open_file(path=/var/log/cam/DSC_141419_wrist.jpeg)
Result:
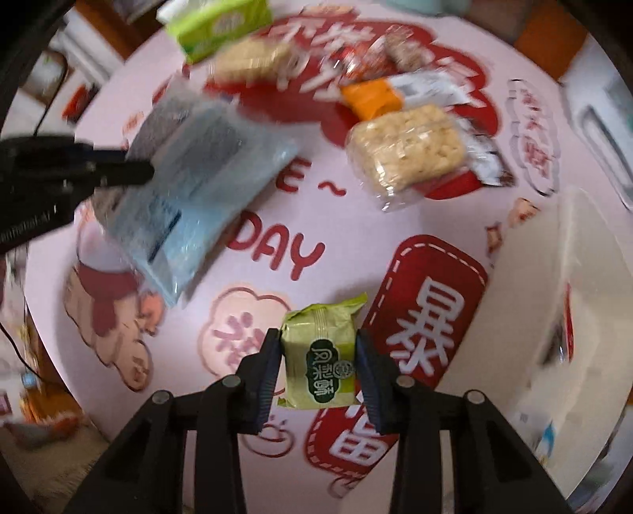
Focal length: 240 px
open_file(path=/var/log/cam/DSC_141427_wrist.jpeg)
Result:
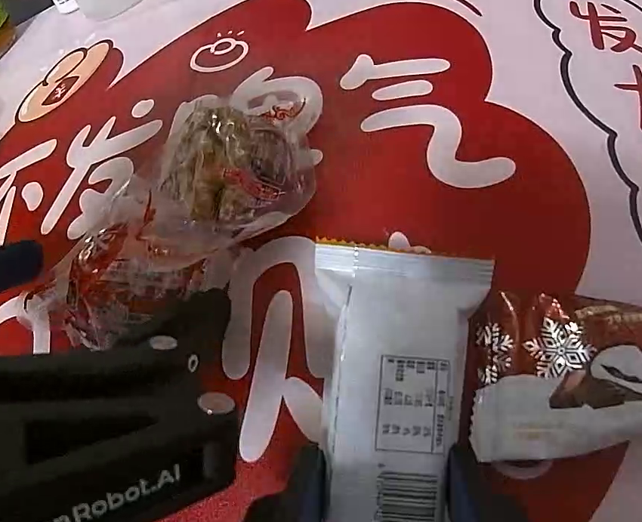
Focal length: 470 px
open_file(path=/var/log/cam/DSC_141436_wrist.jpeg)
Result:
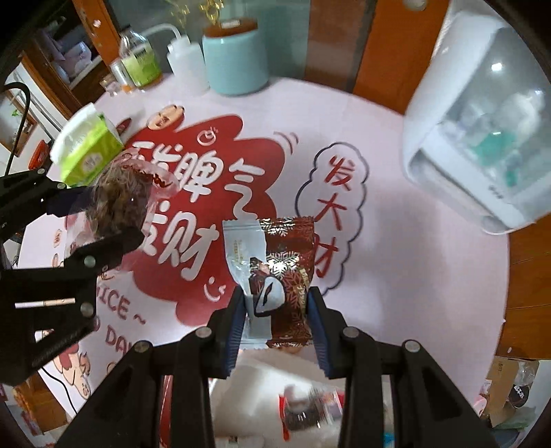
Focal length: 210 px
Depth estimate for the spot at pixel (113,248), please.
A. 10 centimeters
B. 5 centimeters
A
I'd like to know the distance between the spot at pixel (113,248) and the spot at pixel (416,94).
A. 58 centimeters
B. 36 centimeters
B
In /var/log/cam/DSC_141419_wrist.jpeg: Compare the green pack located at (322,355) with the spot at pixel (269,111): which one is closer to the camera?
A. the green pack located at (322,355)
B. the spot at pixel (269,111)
A
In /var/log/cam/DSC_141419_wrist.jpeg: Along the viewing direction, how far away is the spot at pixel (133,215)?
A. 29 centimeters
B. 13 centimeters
B
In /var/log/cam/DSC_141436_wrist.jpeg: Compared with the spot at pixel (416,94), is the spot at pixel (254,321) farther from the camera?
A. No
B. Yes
A
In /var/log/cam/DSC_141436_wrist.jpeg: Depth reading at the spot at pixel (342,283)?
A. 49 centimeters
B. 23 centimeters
B
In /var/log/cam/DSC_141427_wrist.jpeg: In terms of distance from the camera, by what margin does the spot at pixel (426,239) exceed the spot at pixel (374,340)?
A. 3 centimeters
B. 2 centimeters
A
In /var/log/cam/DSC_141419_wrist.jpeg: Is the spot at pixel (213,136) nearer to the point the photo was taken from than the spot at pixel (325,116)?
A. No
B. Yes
B
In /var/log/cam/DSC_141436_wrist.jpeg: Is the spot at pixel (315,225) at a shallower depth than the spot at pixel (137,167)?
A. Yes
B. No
B
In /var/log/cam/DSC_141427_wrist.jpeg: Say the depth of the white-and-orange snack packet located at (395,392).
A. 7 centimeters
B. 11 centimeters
B
